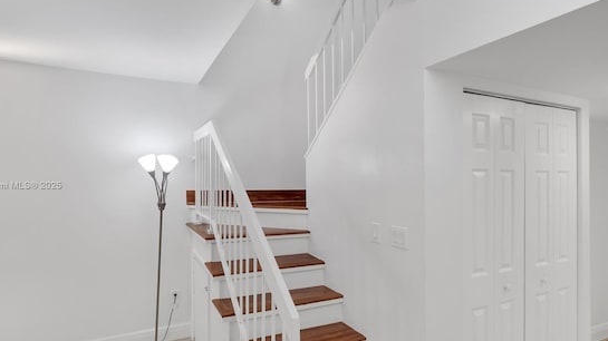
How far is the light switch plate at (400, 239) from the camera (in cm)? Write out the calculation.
Opposite edges: (399, 225), (399, 248)
Physical span ≈ 12.6 cm
Apparent span = 248 - 225 = 23 px
Focal length ≈ 330 px
Depth = focal length × physical span / apparent span = 330 × 12.6 / 23 = 180.8 cm
